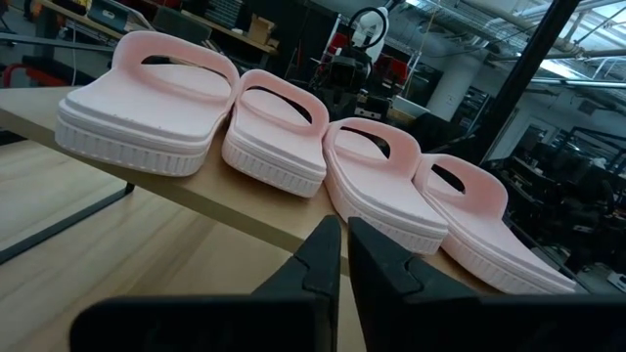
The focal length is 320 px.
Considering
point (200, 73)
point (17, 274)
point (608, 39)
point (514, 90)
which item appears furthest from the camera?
point (608, 39)

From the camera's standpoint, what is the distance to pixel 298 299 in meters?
0.035

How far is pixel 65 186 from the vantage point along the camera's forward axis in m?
0.341

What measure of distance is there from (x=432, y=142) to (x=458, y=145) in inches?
73.33

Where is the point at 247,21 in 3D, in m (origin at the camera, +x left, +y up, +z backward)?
(1.103, 2.602, -5.191)

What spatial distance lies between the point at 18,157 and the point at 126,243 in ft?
0.571

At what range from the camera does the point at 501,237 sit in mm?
276

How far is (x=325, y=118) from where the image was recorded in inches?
12.16

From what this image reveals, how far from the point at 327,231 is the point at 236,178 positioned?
0.143m

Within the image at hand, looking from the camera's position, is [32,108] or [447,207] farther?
[447,207]

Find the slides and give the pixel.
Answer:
(273, 127)

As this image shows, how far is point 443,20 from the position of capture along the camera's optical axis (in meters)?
4.436

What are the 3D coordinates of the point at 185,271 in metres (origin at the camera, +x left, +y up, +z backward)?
(0.127, -0.091, -0.310)

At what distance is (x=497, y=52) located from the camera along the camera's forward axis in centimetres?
445.6

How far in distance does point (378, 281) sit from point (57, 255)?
0.999ft

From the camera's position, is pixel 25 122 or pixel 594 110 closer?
pixel 25 122

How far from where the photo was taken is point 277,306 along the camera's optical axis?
3.5cm

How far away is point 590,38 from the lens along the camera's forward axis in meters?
4.189
